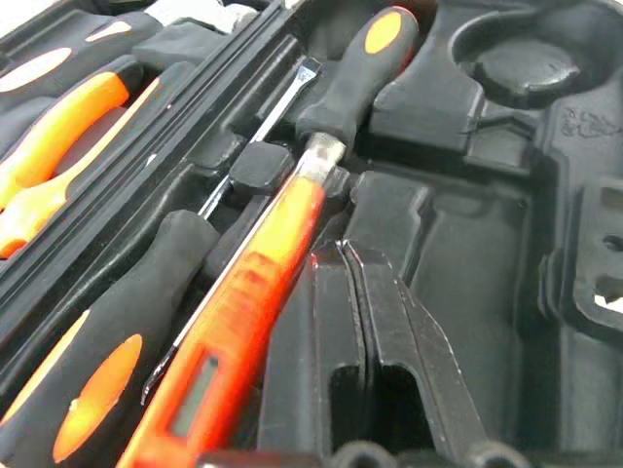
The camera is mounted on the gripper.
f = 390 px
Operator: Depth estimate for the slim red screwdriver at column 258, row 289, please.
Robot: Close to 0.092m.
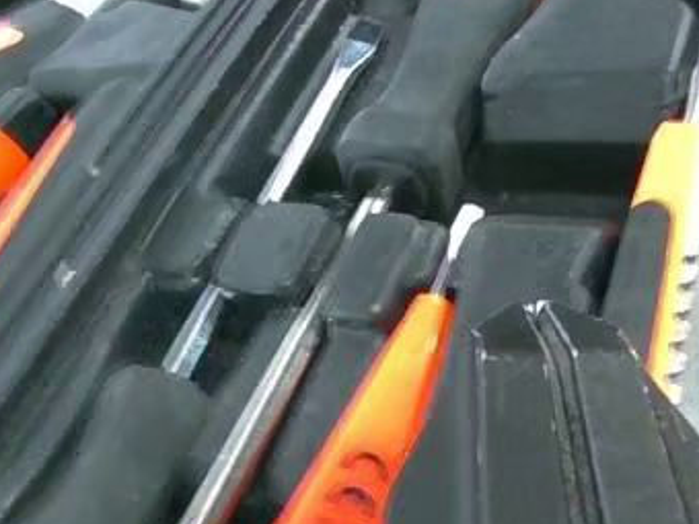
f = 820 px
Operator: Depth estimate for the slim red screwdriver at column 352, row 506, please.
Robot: Close to 0.104m.
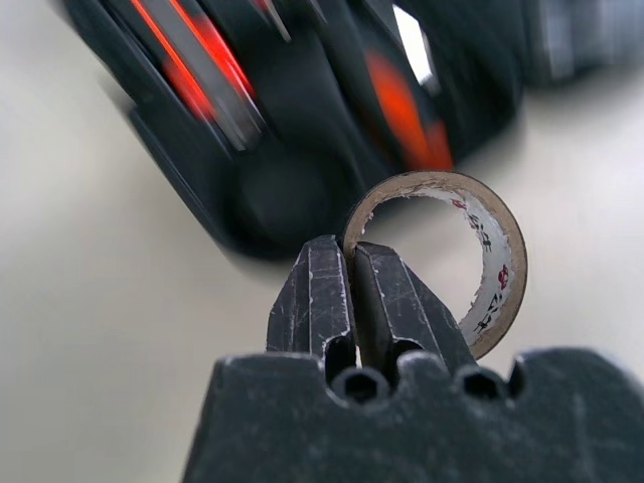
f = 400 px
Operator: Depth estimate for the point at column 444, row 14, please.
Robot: Close to 0.153m.
